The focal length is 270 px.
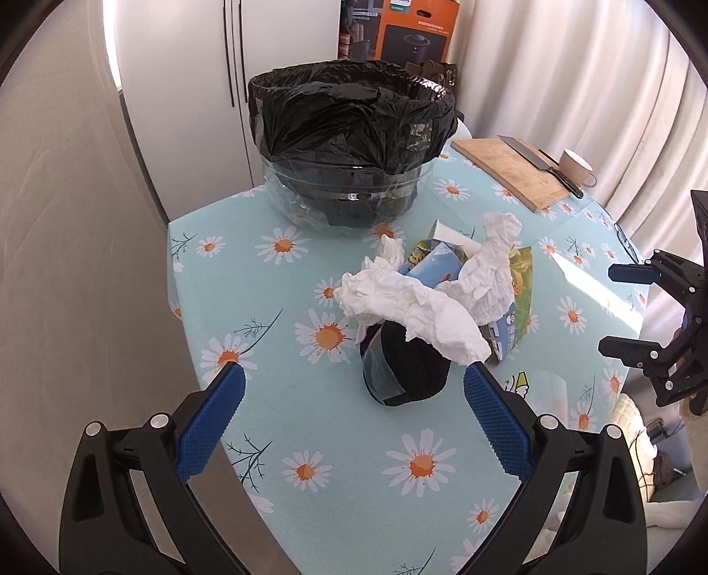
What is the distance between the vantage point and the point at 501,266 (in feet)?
0.752

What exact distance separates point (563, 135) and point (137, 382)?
148.2 centimetres

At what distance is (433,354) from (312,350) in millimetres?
122

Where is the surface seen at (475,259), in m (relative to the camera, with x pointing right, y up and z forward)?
(0.112, 0.026, 0.233)

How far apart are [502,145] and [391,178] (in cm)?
54.0

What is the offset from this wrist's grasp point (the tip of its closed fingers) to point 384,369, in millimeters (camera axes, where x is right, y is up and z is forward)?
(23, -24, 61)

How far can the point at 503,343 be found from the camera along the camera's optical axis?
0.764 ft

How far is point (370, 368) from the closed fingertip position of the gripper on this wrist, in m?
0.090

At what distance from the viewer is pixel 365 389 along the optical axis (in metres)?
0.241

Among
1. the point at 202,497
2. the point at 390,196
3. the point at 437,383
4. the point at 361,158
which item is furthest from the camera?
the point at 202,497

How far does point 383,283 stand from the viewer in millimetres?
200

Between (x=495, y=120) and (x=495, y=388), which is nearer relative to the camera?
(x=495, y=388)

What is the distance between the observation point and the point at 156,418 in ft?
0.199

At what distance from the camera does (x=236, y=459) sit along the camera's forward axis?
19.1 centimetres

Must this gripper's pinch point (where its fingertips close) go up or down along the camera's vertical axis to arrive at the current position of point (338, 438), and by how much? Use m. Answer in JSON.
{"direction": "down", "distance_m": 0.098}

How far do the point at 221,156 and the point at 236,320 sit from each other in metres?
1.180

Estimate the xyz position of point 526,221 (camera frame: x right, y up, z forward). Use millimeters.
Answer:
(313, 120, 411)

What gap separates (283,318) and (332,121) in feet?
0.636

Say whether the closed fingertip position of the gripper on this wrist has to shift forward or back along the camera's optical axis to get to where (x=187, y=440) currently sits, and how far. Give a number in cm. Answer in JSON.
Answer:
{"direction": "back", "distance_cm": 7.1}

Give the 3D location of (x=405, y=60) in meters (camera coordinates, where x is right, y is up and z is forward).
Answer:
(0.233, 1.014, 0.887)

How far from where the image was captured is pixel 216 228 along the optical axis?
342 millimetres

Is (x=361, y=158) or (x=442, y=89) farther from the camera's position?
(x=442, y=89)

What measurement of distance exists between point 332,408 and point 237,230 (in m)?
0.260

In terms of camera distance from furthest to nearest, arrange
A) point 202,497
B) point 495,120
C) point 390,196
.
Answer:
point 495,120, point 202,497, point 390,196

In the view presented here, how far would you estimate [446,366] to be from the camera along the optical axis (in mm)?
187

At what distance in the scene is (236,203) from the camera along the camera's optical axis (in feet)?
1.229

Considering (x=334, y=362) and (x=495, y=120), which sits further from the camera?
(x=495, y=120)
